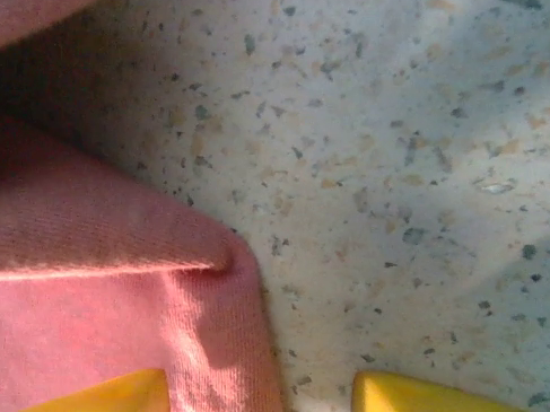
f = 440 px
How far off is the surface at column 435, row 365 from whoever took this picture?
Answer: 82 mm or so.
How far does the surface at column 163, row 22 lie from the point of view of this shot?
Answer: It's about 83 mm away.
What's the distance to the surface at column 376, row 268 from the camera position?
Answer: The surface at column 376, row 268 sits about 81 mm away.
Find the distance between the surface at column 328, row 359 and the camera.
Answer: I'd say 90 mm.
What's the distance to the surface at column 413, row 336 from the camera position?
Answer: Maybe 82 mm.
